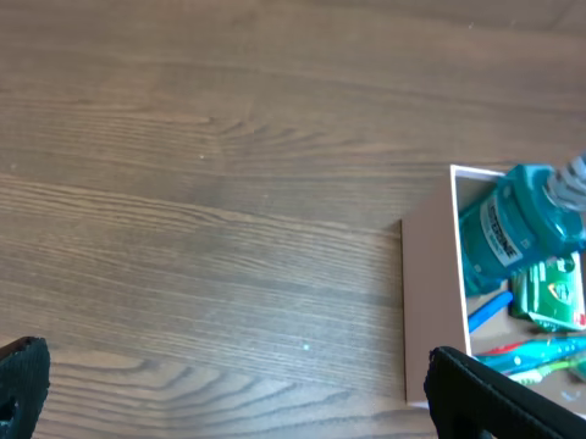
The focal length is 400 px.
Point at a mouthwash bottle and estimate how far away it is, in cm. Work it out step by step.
Pixel: (520, 226)
Edge pixels: (518, 166), (557, 255)
Apparent span = sqrt((557 - 518)^2 + (255 - 166)^2) = 97 px
Real span: about 7.1 cm
Distance from the camera = focal length * real span / apparent span = 400 * 7.1 / 97 = 29.3 cm
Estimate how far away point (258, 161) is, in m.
0.448
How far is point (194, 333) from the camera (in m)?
0.361
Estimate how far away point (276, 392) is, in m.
0.342
